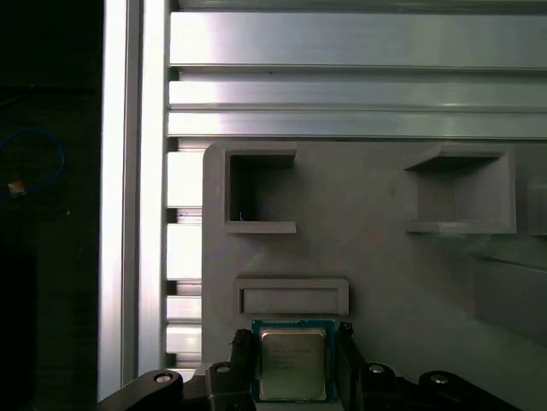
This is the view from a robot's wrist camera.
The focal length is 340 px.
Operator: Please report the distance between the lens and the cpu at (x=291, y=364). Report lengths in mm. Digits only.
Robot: 149
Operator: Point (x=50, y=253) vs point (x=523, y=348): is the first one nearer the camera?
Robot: No
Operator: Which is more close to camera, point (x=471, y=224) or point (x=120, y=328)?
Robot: point (x=471, y=224)
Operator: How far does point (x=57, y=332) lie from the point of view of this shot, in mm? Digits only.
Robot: 1044
